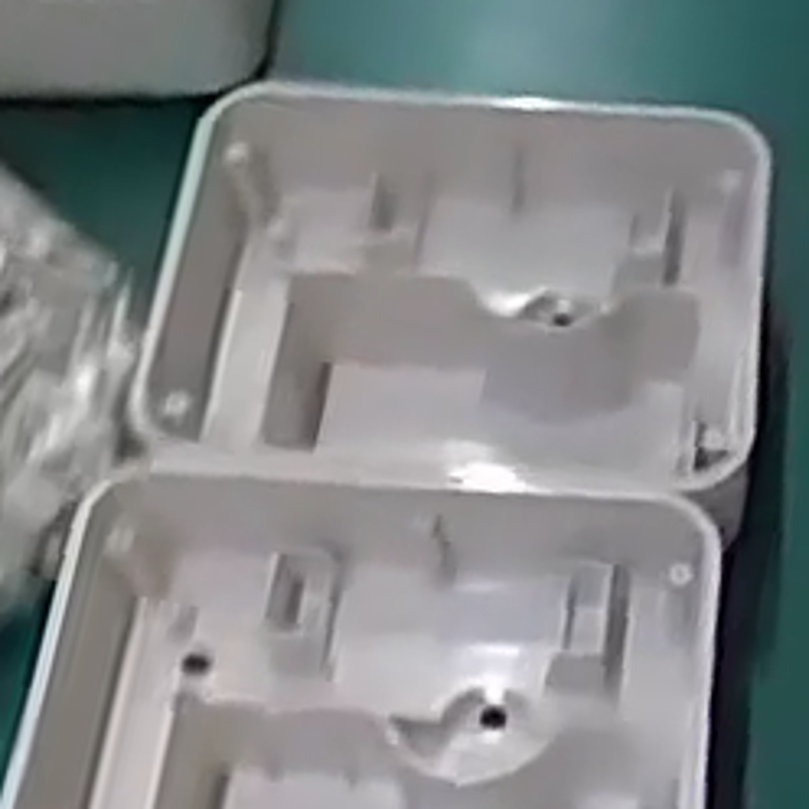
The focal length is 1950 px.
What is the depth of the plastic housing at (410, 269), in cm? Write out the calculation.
Edge pixels: (168, 242), (763, 315)
Actual size ≈ 13.6 cm
Size in the image = √((763 - 168)² + (315 - 242)²) = 599 px
Depth = focal length × actual size / size in the image = 1950 × 13.6 / 599 = 44.3 cm
